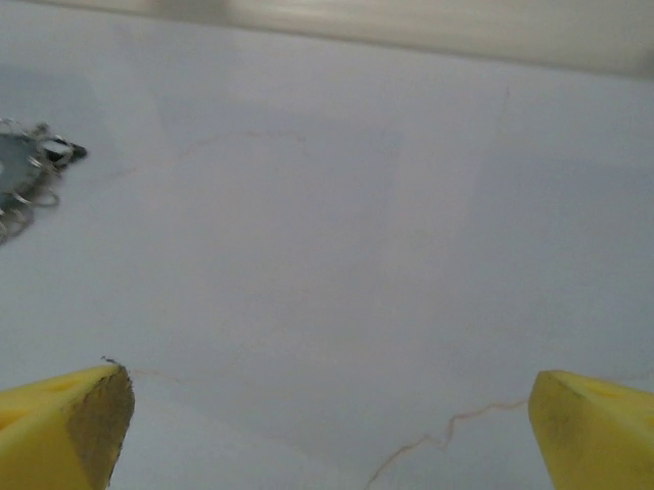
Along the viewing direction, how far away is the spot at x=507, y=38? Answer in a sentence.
Seen from the camera, the spot at x=507, y=38 lies at a depth of 17.8 in.
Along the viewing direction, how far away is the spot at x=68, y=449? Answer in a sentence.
Seen from the camera, the spot at x=68, y=449 lies at a depth of 2.9 in.
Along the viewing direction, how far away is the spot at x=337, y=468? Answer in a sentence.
Seen from the camera, the spot at x=337, y=468 lies at a depth of 6.0 in.
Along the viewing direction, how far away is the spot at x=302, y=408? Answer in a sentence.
Seen from the camera, the spot at x=302, y=408 lies at a depth of 6.7 in.
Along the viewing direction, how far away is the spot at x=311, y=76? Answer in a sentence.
Seen from the camera, the spot at x=311, y=76 lies at a depth of 16.0 in.
